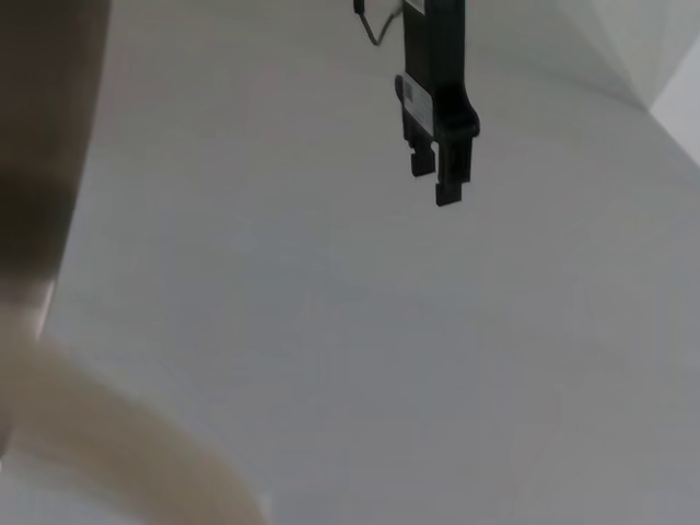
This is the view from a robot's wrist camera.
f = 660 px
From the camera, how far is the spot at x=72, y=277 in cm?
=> 42.4 cm.
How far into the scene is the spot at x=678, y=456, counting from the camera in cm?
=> 48.4 cm.
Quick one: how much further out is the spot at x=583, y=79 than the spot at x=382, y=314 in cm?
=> 12.7 cm.
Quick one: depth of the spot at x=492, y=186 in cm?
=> 52.6 cm.
